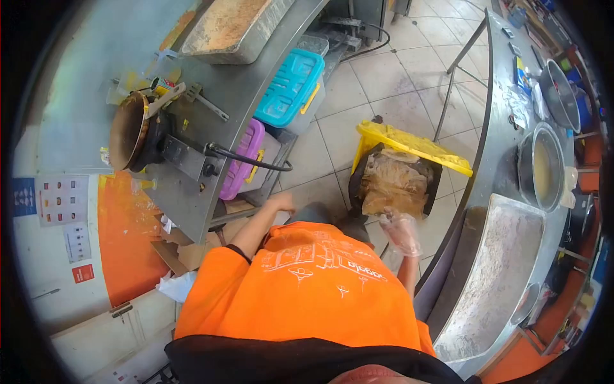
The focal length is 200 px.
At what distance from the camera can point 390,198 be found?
2.482 feet

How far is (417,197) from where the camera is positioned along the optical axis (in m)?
0.748

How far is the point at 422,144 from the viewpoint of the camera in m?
0.598

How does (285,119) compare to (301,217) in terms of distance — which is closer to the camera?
(301,217)

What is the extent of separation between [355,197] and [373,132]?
37.1 centimetres

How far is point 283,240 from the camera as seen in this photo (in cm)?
38.2

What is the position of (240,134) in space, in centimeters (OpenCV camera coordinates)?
(-23.5, -18.4, 57.8)

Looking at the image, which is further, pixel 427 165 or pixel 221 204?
pixel 221 204

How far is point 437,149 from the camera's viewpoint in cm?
56.0

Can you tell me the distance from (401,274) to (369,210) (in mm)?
394

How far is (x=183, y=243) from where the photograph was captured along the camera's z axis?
1028 millimetres

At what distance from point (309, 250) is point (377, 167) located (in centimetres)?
66.4

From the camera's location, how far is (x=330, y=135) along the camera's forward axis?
1.302 metres

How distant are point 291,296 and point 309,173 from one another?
1.157 metres

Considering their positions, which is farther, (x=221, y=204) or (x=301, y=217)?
(x=221, y=204)

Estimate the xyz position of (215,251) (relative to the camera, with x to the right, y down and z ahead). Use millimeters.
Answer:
(-192, 114, 338)

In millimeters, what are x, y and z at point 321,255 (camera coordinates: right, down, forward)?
(11, 88, 268)

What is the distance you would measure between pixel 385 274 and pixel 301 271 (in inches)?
5.97

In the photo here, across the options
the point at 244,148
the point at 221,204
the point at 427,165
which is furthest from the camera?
the point at 221,204

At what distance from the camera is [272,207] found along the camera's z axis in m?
0.516

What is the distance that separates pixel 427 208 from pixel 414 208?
66mm

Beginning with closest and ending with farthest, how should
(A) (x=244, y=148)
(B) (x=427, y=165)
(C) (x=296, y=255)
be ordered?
(C) (x=296, y=255) → (B) (x=427, y=165) → (A) (x=244, y=148)

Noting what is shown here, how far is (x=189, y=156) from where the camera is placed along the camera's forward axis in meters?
0.527
